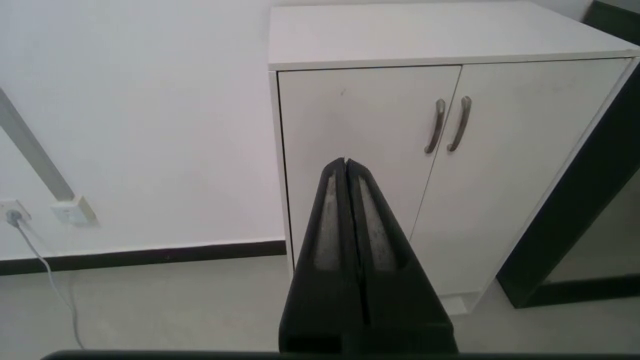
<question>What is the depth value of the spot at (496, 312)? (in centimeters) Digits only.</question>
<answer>95.8</answer>
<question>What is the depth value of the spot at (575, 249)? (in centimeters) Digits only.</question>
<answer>77.7</answer>
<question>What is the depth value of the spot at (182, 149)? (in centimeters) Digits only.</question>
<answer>77.6</answer>
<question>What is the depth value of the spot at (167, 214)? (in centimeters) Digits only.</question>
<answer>91.3</answer>
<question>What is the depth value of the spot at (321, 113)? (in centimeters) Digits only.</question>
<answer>43.3</answer>
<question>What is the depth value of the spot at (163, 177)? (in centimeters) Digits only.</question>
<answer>82.6</answer>
